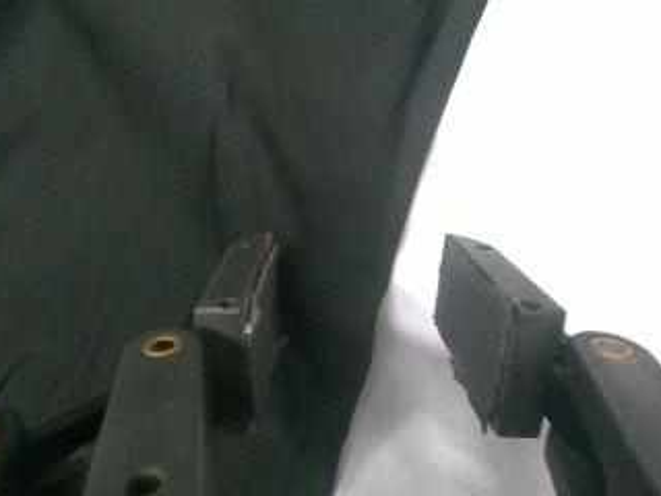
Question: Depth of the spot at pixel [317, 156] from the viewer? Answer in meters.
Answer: about 0.144 m

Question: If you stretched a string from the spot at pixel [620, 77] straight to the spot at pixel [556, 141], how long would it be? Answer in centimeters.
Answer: about 3.1 cm

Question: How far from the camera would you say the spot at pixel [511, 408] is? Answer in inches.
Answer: about 3.1 in

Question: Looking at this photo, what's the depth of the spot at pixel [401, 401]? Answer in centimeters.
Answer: about 12.7 cm

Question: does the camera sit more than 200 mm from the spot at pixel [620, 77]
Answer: no

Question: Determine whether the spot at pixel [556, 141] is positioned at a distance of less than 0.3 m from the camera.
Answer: yes

